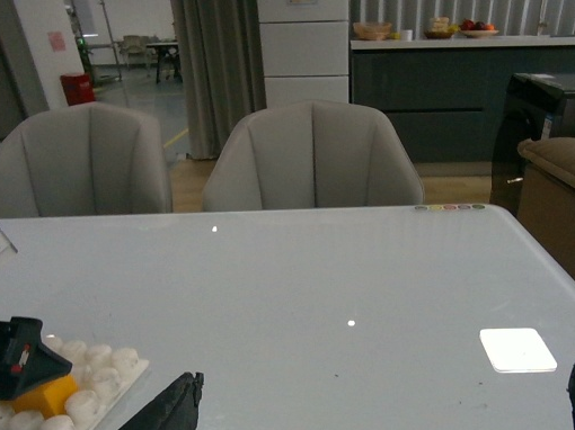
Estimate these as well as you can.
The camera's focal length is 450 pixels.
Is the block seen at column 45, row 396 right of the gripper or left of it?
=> Should be left.
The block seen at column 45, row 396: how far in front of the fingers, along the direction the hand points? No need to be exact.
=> That'd be 21 centimetres.
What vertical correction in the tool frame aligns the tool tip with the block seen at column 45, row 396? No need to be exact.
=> 22 centimetres down in the tool frame.
